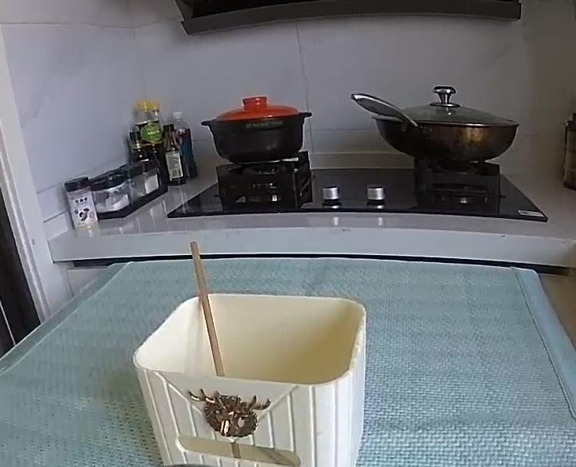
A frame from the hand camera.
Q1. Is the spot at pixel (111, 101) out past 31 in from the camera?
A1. Yes.

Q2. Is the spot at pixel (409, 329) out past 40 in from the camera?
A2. No.

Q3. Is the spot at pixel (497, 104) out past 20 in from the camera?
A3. Yes.

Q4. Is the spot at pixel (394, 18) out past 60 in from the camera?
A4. No.

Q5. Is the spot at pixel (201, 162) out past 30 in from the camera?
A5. Yes.

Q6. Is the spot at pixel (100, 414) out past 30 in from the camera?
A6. No.

